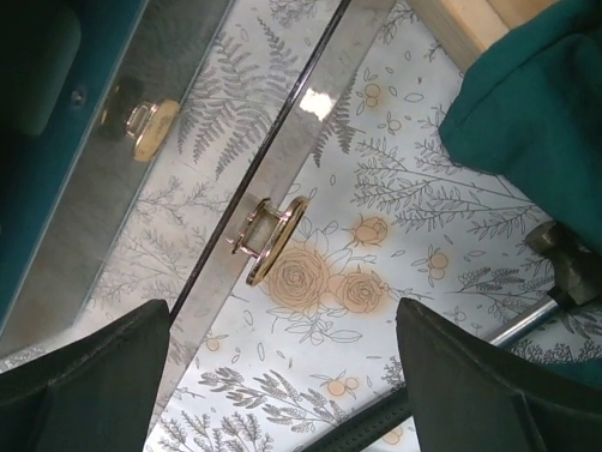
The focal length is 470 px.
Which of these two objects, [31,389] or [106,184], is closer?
[31,389]

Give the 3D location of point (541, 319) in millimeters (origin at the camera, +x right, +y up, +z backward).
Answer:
(136, -53, -266)

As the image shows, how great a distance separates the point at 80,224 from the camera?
328 millimetres

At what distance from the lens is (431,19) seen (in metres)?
0.26

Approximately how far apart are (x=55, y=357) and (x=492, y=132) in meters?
0.22

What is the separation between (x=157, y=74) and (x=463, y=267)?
9.00 inches

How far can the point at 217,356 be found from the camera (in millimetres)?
321

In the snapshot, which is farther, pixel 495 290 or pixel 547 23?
pixel 495 290

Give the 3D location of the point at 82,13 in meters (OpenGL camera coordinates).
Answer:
(-0.103, 0.100, -0.221)

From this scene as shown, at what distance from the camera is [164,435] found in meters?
0.34

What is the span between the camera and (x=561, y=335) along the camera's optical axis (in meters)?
0.28

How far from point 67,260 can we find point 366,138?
206 mm

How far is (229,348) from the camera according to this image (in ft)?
1.04

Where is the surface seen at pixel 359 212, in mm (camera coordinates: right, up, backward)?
(36, 8, -293)

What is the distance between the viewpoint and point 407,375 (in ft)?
0.45

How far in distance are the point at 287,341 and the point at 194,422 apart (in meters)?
0.10

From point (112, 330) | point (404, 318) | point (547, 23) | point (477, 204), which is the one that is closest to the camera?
point (112, 330)

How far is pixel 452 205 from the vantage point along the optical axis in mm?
282

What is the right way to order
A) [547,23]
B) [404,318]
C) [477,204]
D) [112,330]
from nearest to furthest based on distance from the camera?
[112,330]
[404,318]
[547,23]
[477,204]

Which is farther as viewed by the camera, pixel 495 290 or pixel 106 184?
pixel 106 184

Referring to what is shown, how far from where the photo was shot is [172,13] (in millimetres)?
303

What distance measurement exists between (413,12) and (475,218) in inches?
4.88
